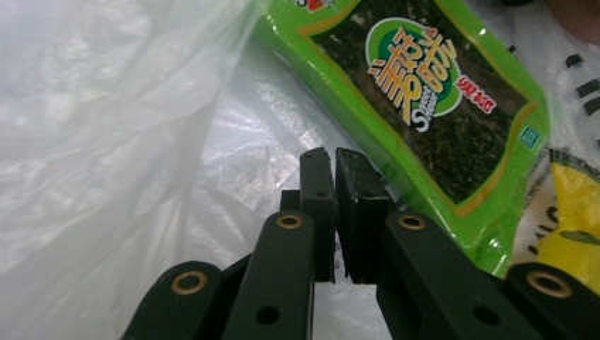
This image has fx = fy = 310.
Depth reading at the surface at (99, 116)? Answer: About 11.0 cm.
What's the camera depth reading for the surface at (111, 292)? Answer: About 9.4 cm.
Range to the green seaweed packet at (425, 92)? Answer: About 13.3 cm.
